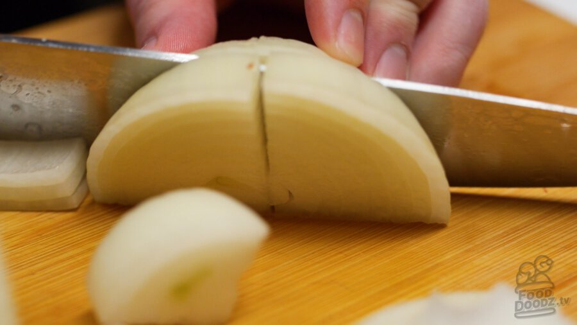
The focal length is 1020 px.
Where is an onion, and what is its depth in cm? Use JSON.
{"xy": [272, 138], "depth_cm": 21.7}
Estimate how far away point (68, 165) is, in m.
0.23
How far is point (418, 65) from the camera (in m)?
0.27
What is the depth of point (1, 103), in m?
0.23
